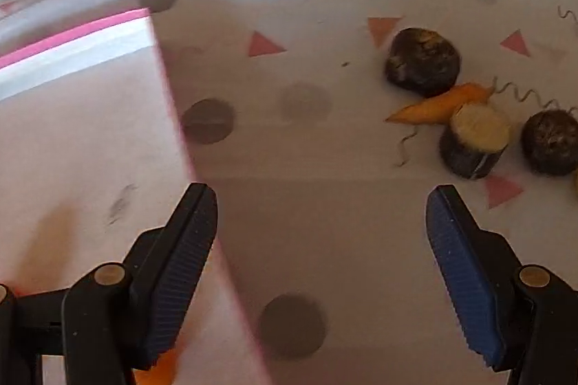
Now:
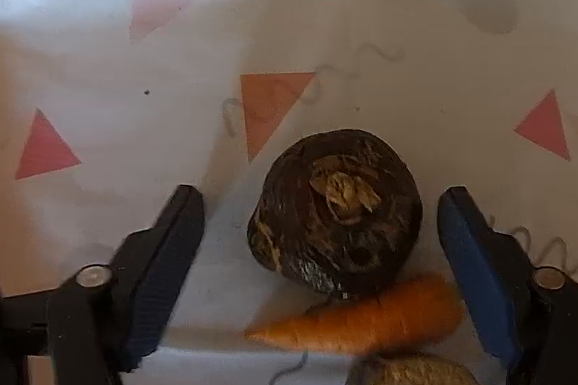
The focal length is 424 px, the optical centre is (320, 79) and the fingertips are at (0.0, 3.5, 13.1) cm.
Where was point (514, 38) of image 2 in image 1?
[495, 7]
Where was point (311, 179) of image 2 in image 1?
[415, 37]
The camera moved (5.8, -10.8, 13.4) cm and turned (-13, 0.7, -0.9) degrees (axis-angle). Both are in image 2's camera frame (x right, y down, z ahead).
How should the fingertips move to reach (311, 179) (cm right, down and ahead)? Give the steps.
In image 1: (415, 37)
Lens distortion: small
Without the rotation = (415, 37) rotated by (13, -0.7, 0.9) degrees = (416, -62)
Disparity in y = -62 - 179 = -241 px
Pixels from centre = -62 - 79 = -141 px
Depth = (focal length * move down - pixels from centre * move ahead) / disparity = (424 * (-10.8) - (-141) * 13.4) / (-241) = (-4579.2 - (-1889.4)) / (-241) = -2689.8 / (-241) = 11.2 cm
Right of the camera = (x - centre x) * depth / focal length = (311 - 320) * 11.2 / 424 = -0.2 cm
Down from the camera = (y - centre y) * depth / focal length = (179 - 79) * 11.2 / 424 = 2.6 cm
Offset = (right, down, depth) - fingertips = (-0.2, 2.6, 11.2) - (0.0, 3.5, 13.1) = (-0.2, -0.9, -1.9) cm
Is that point where the fingertips would close? maybe
